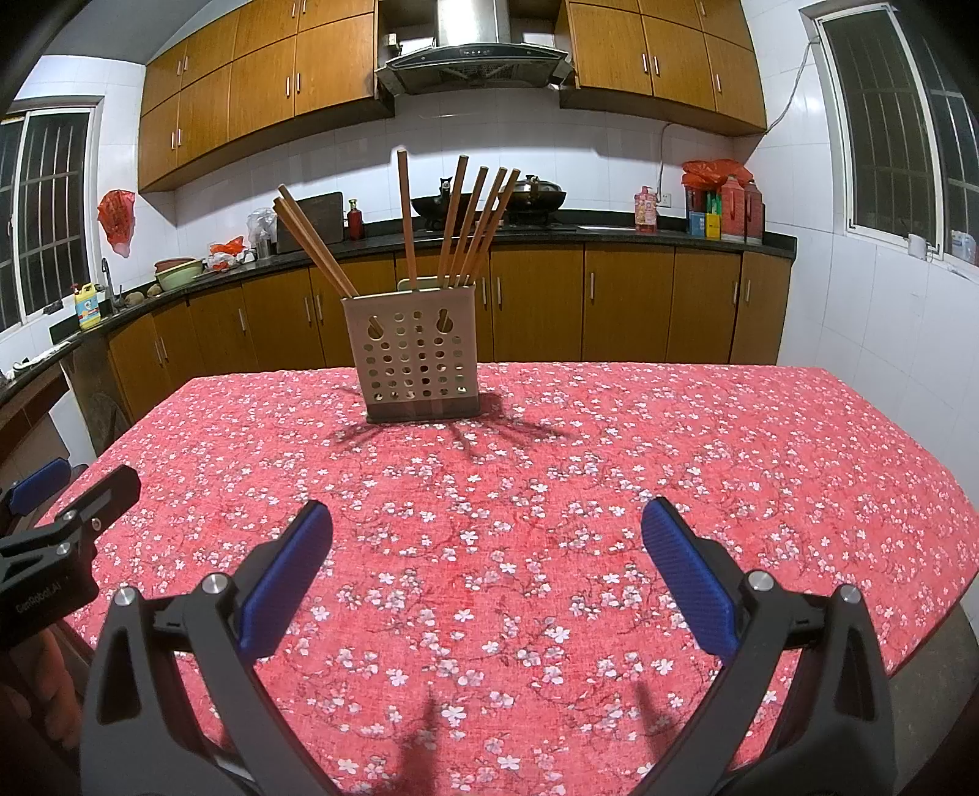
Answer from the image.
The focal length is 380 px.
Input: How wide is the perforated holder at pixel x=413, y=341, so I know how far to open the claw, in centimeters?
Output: 12.7 cm or so.
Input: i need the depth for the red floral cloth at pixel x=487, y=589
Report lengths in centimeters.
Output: I'd estimate 21.7 cm.
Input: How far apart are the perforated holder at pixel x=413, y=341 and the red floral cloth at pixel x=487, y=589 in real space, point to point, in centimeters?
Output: Close to 24.5 cm.
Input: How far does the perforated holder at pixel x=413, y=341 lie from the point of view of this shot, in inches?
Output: 14.5 in, roughly.
